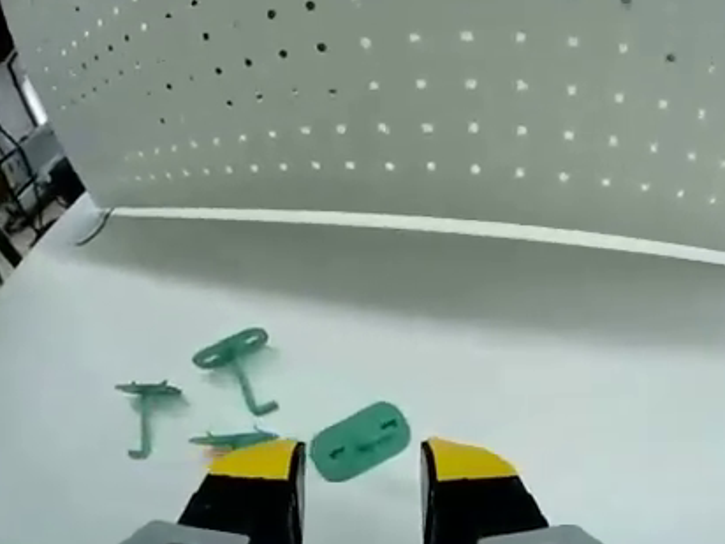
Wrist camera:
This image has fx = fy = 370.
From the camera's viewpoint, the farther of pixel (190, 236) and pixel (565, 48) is pixel (190, 236).
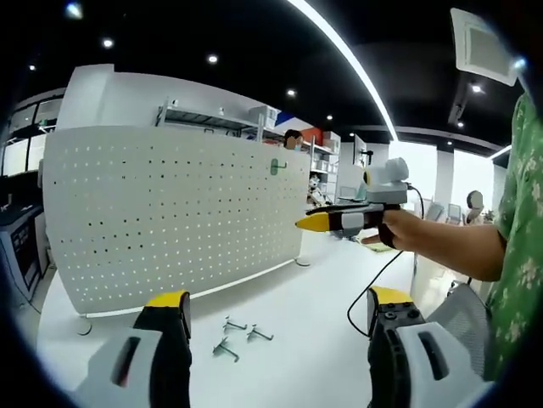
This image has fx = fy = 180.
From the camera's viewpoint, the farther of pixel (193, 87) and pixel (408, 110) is pixel (408, 110).
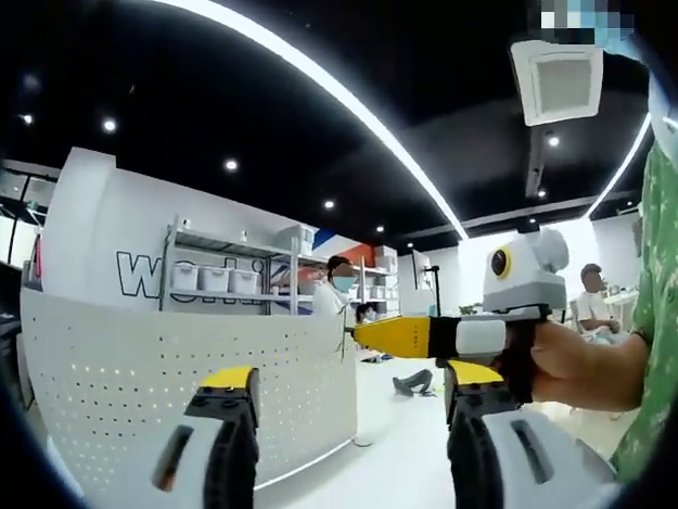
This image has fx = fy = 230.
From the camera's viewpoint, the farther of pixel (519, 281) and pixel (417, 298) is pixel (417, 298).
